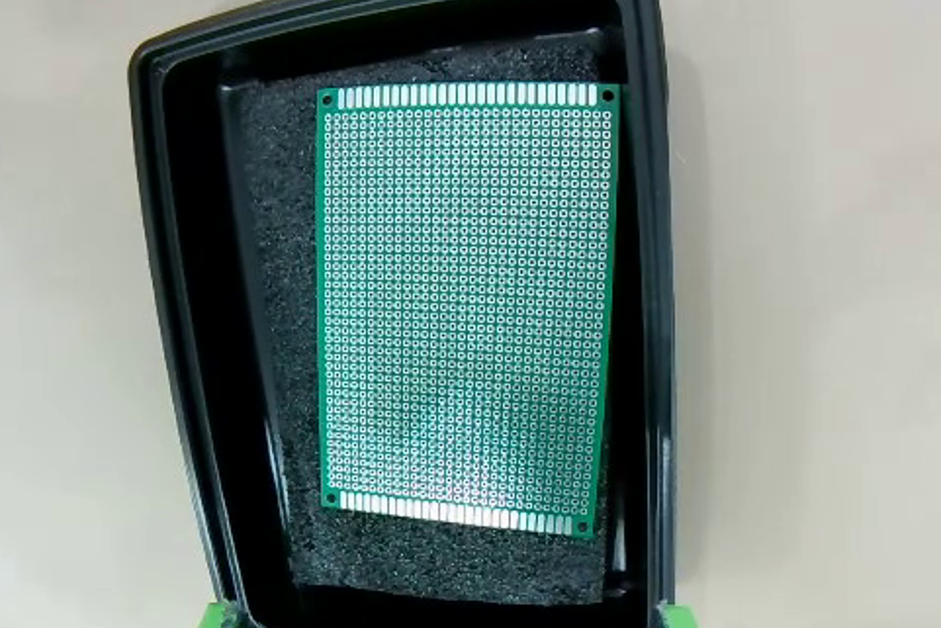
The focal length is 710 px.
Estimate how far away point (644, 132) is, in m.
0.148
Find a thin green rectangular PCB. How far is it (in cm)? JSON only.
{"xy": [466, 196], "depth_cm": 17.8}
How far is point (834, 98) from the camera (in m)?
0.155
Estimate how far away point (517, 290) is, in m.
0.182
